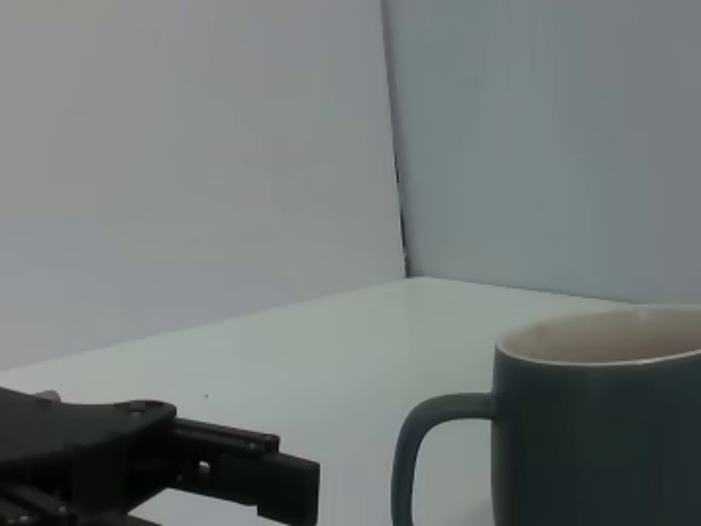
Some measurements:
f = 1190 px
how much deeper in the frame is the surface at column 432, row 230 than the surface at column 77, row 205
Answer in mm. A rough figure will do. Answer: 128
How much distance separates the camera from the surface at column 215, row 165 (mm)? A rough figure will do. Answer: 885
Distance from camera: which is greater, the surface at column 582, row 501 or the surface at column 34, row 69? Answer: surface at column 34, row 69
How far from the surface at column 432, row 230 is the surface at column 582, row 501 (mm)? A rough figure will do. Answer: 608
